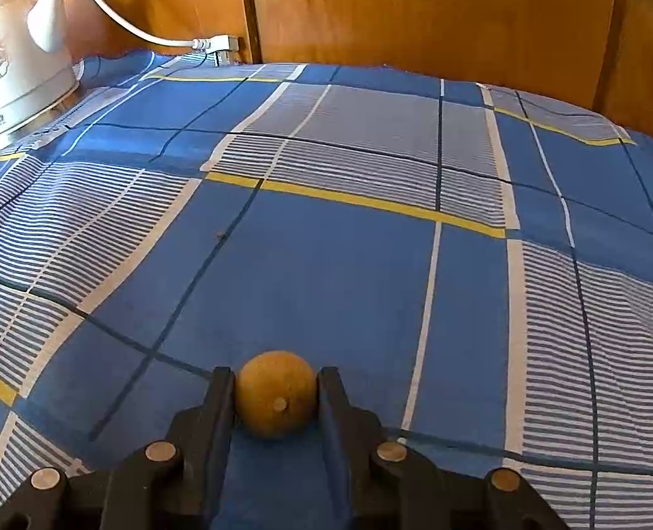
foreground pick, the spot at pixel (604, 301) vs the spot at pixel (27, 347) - the spot at pixel (27, 347)
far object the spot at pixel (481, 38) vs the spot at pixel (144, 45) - the spot at pixel (144, 45)
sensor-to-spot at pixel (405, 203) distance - 19.2cm
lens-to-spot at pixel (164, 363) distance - 12.7cm
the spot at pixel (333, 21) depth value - 33.7cm
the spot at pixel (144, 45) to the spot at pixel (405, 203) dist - 41.6cm
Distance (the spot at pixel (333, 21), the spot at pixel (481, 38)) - 15.1cm
